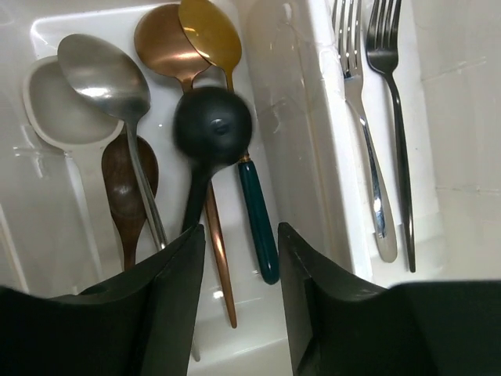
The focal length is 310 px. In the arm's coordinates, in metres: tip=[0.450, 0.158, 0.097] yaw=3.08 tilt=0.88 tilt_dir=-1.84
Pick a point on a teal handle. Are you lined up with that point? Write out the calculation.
Teal handle: pixel (261, 230)
Where the gripper would land, going straight down: (224, 218)
Offset right in the image ≈ 0.024 m
Offset up in the image ≈ -0.008 m
Image right, in the arm's axes = (cos(yaw), sin(yaw)) = (cos(3.08), sin(3.08)) = (-0.998, 0.062)
Image up, in the arm's axes = (-sin(yaw), cos(yaw)) = (-0.062, -0.998)
Move = offset right · image right + offset up · image up = 0.024 · (-0.998, 0.062) + (-0.008) · (-0.062, -0.998) = (-0.023, 0.009) m
Goal = tip + move = (0.450, 0.158) + (-0.023, 0.009) = (0.427, 0.167) m
Length of the move = √((-0.023)² + 0.009²) = 0.025 m
Lined up (within 0.02 m)? 0.025 ≥ 0.02, so no
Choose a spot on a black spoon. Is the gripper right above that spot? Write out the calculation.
Black spoon: pixel (213, 119)
Where the gripper would land, going straight down: (224, 218)
Offset right in the image ≈ -0.010 m
Offset up in the image ≈ 0.058 m
Image right, in the arm's axes = (cos(yaw), sin(yaw)) = (cos(3.08), sin(3.08)) = (-0.998, 0.062)
Image up, in the arm's axes = (-sin(yaw), cos(yaw)) = (-0.062, -0.998)
Move = offset right · image right + offset up · image up = -0.010 · (-0.998, 0.062) + 0.058 · (-0.062, -0.998) = (0.006, -0.059) m
Goal = tip + move = (0.450, 0.158) + (0.006, -0.059) = (0.456, 0.099) m
Length of the move = √(0.006² + (-0.059)²) = 0.059 m
Lined up (within 0.02 m)? 0.059 ≥ 0.02, so no
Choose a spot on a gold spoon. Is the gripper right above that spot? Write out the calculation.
Gold spoon: pixel (209, 30)
Where the gripper would land, going straight down: (224, 218)
Offset right in the image ≈ -0.010 m
Offset up in the image ≈ 0.112 m
Image right, in the arm's axes = (cos(yaw), sin(yaw)) = (cos(3.08), sin(3.08)) = (-0.998, 0.062)
Image up, in the arm's axes = (-sin(yaw), cos(yaw)) = (-0.062, -0.998)
Move = offset right · image right + offset up · image up = -0.010 · (-0.998, 0.062) + 0.112 · (-0.062, -0.998) = (0.003, -0.112) m
Goal = tip + move = (0.450, 0.158) + (0.003, -0.112) = (0.453, 0.046) m
Length of the move = √(0.003² + (-0.112)²) = 0.112 m
Lined up (within 0.02 m)? 0.112 ≥ 0.02, so no
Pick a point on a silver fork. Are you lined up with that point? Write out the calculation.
Silver fork: pixel (348, 33)
Where the gripper would land, going straight down: (224, 218)
Offset right in the image ≈ 0.088 m
Offset up in the image ≈ 0.127 m
Image right, in the arm's axes = (cos(yaw), sin(yaw)) = (cos(3.08), sin(3.08)) = (-0.998, 0.062)
Image up, in the arm's axes = (-sin(yaw), cos(yaw)) = (-0.062, -0.998)
Move = offset right · image right + offset up · image up = 0.088 · (-0.998, 0.062) + 0.127 · (-0.062, -0.998) = (-0.096, -0.121) m
Goal = tip + move = (0.450, 0.158) + (-0.096, -0.121) = (0.354, 0.037) m
Length of the move = √((-0.096)² + (-0.121)²) = 0.154 m
Lined up (within 0.02 m)? 0.154 ≥ 0.02, so no
